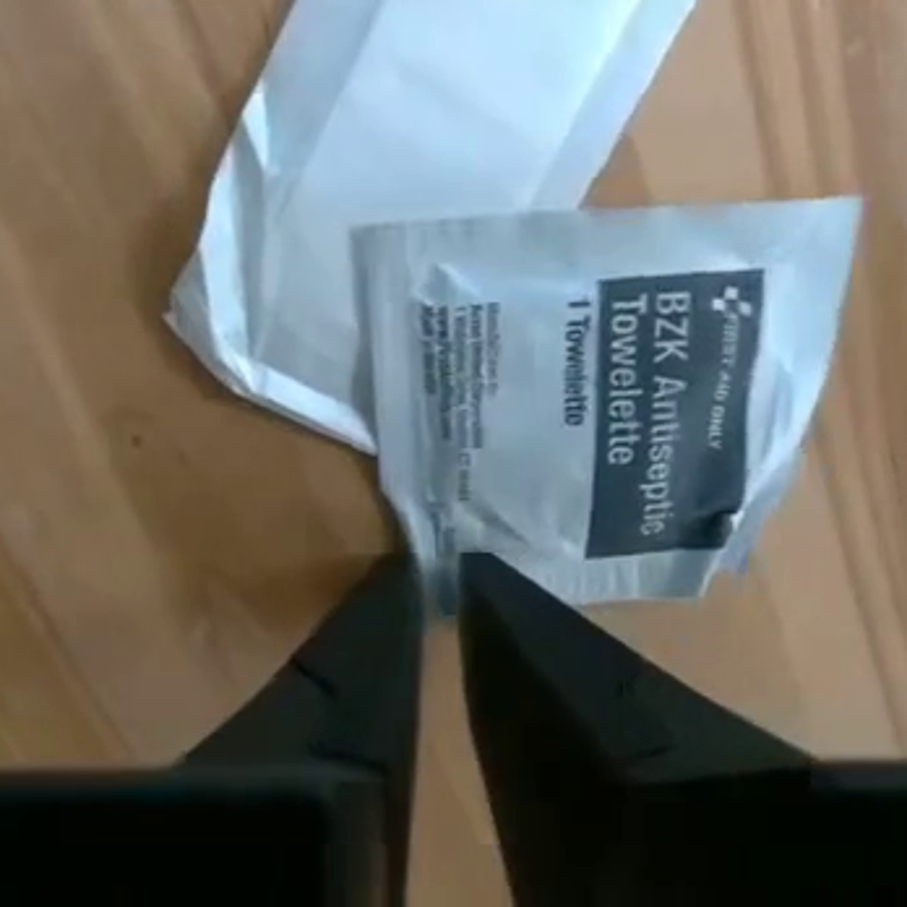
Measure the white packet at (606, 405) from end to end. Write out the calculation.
Actual size ~ 5.7 cm
Endpoints: (379, 417), (819, 395)
Size in pixels = sqrt((819 - 379)**2 + (417 - 395)**2) = 441 px
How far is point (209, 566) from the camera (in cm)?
10.7
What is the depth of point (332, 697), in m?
0.07
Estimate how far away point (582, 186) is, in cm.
10.0
